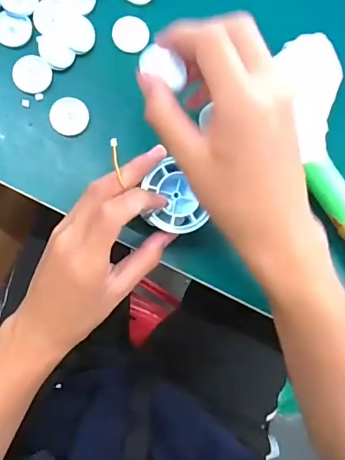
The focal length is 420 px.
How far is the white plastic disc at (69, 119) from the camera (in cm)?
34.9
